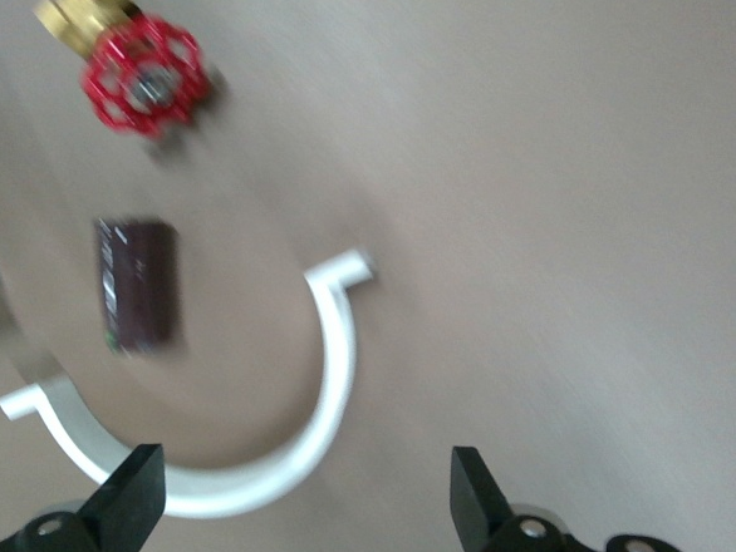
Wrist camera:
Q1. Along the camera's left-right direction, which way would the dark maroon capacitor located at (x=136, y=287) have to move to get farther from the white C-shaped clamp located at (x=332, y=360): right or left?
A: left B: right
A1. A

Q2. Once the picture is given a quarter turn to the left, is the white C-shaped clamp located at (x=332, y=360) positioned lower or higher than the dark maroon capacitor located at (x=136, y=287)?
A: lower B: higher
A2. B

Q3. Moving the red-handled brass valve located at (x=140, y=77) the least distance sideways to touch a side border, which border, right or left, would it touch?
A: right B: left
A3. B

